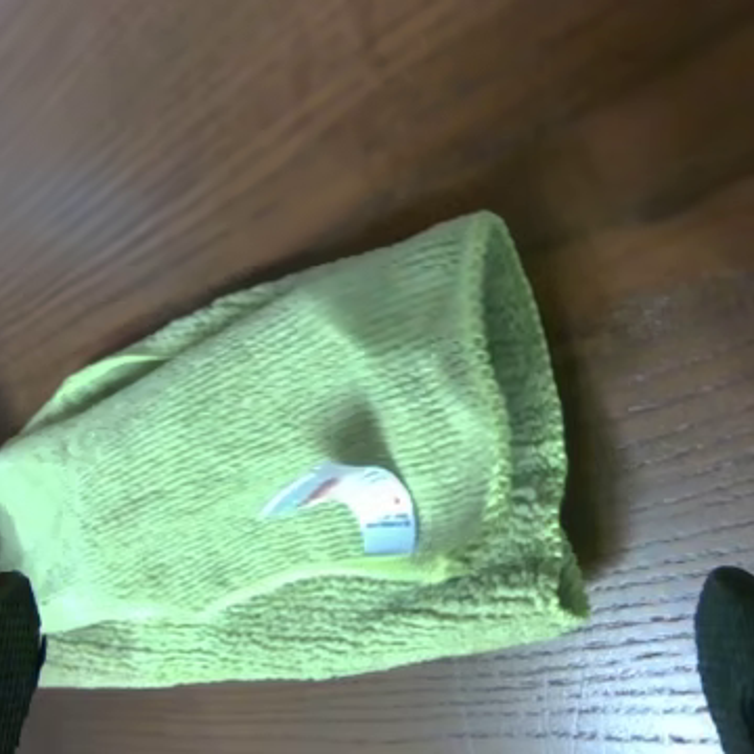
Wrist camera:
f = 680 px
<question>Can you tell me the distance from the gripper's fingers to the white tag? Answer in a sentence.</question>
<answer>Distance is 55 millimeters.</answer>
